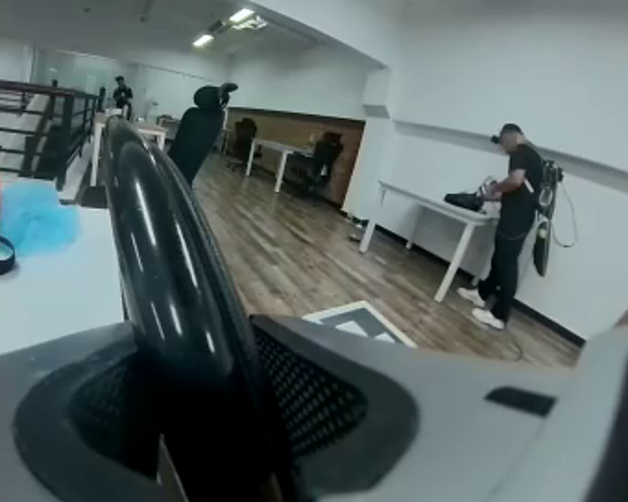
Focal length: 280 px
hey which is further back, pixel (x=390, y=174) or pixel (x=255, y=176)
pixel (x=255, y=176)
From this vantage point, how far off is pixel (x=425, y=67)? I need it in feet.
10.8 feet
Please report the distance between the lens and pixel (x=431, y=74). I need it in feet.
10.7 feet
